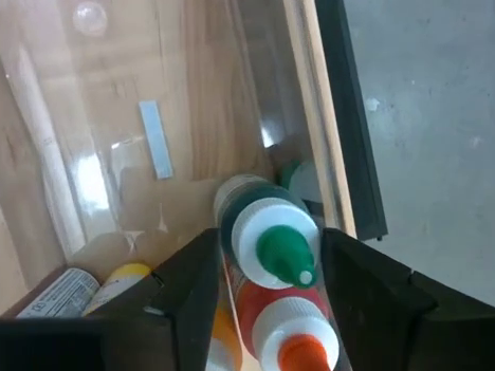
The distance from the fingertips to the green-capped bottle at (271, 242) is 0.9 centimeters.
